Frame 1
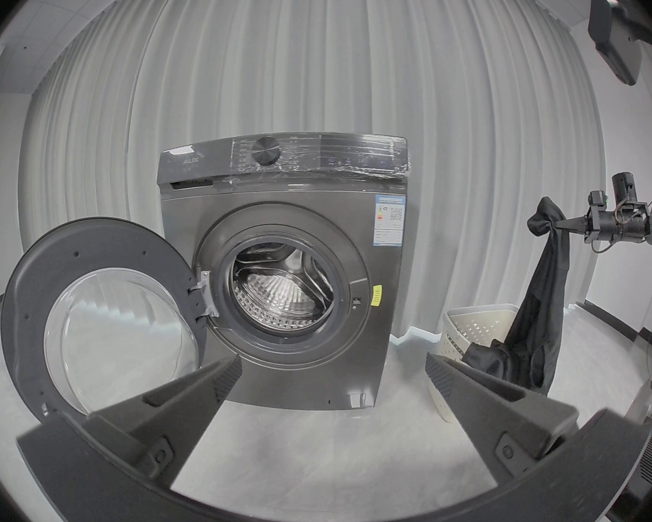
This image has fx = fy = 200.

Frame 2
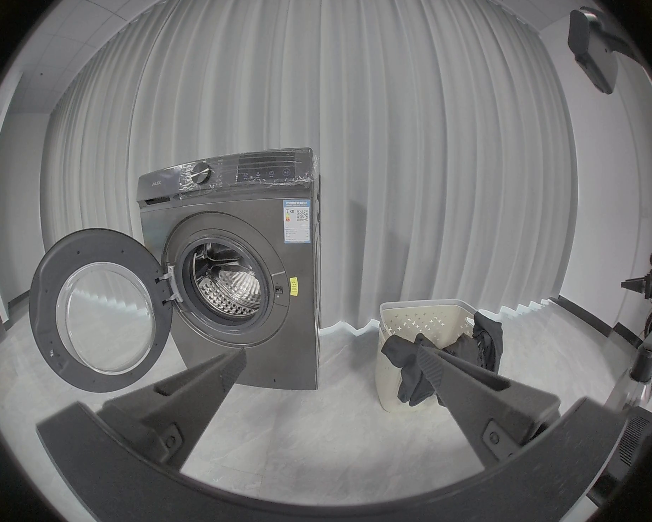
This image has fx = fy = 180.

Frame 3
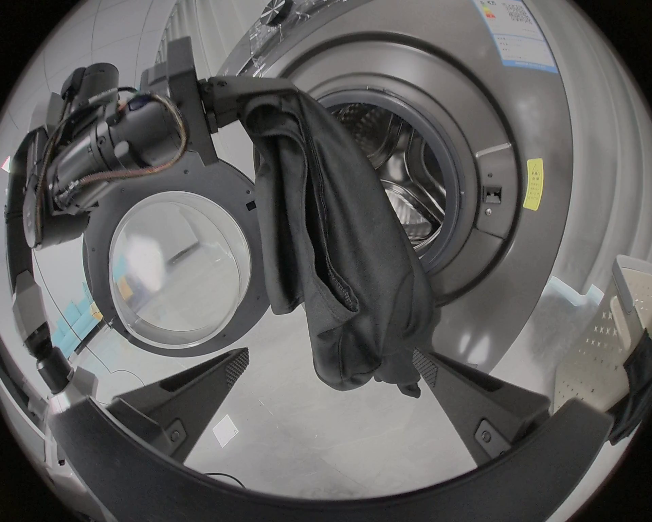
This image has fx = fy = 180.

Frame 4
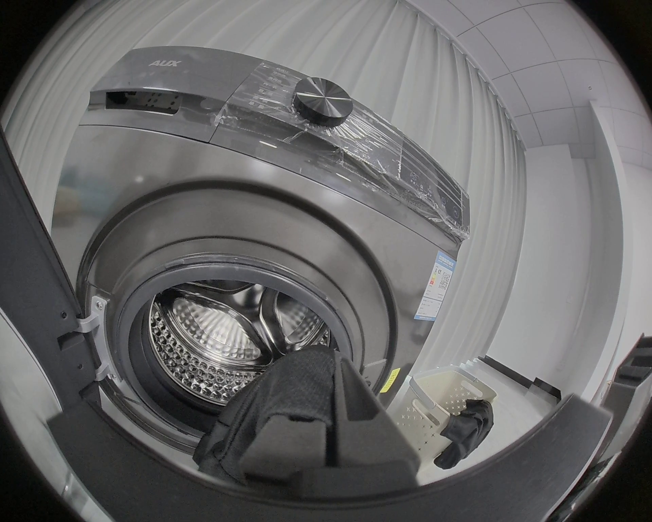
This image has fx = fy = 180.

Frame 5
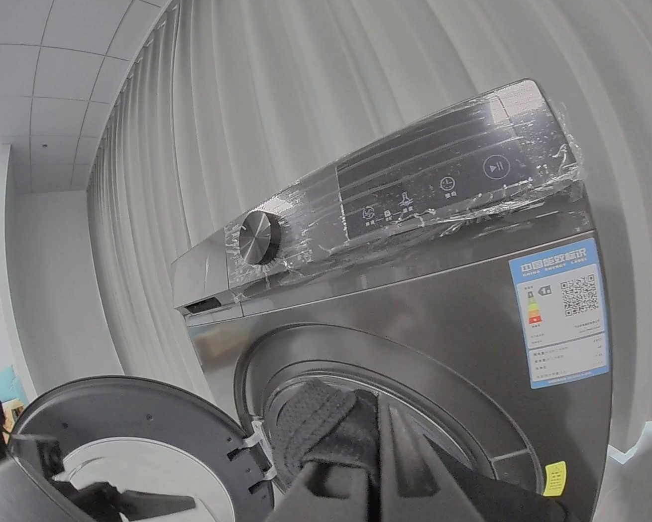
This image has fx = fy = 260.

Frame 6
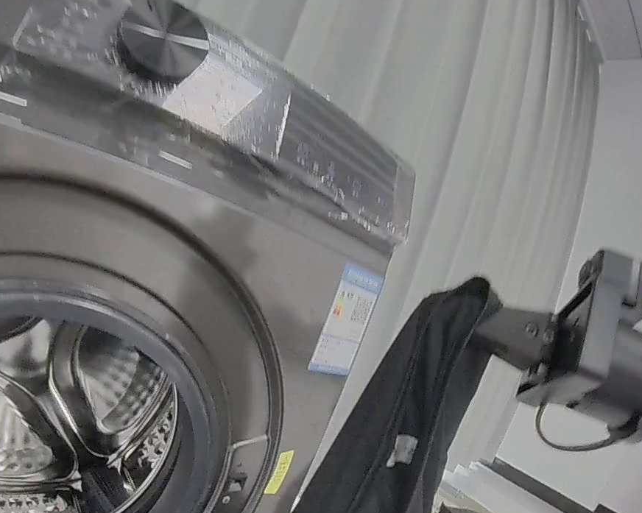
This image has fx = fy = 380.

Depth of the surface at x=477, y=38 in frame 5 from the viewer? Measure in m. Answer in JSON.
{"value_m": 0.450}

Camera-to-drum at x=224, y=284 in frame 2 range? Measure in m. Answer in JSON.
{"value_m": 0.814}

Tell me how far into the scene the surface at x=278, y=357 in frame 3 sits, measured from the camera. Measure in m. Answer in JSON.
{"value_m": 0.607}

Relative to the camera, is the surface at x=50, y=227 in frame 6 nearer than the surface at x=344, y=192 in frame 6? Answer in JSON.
{"value": true}

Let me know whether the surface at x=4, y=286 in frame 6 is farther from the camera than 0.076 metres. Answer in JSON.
{"value": true}

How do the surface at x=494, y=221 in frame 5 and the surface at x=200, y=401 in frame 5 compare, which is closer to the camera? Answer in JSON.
{"value": "surface at x=494, y=221 in frame 5"}

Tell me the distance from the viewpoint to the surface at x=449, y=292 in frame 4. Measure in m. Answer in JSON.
{"value_m": 0.955}

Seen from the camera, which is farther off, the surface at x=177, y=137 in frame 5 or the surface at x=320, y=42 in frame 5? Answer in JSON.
{"value": "surface at x=177, y=137 in frame 5"}

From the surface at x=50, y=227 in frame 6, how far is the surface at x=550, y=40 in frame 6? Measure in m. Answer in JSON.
{"value_m": 2.247}

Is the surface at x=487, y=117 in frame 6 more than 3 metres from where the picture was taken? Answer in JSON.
{"value": false}

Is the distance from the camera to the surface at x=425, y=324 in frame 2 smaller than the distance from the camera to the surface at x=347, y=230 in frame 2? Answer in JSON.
{"value": true}

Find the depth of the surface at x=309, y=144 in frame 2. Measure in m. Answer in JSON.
{"value_m": 0.811}

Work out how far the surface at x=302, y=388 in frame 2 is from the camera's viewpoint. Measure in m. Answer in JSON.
{"value_m": 0.654}

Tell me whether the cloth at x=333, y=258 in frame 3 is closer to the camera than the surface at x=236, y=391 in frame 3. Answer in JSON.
{"value": true}

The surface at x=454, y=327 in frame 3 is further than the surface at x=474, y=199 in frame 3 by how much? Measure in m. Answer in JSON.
{"value_m": 0.107}

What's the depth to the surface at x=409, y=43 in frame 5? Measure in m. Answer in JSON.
{"value_m": 0.568}

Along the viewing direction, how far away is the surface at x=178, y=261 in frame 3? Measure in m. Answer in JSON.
{"value_m": 0.289}

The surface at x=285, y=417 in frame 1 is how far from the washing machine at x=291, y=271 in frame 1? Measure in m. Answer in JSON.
{"value_m": 0.554}

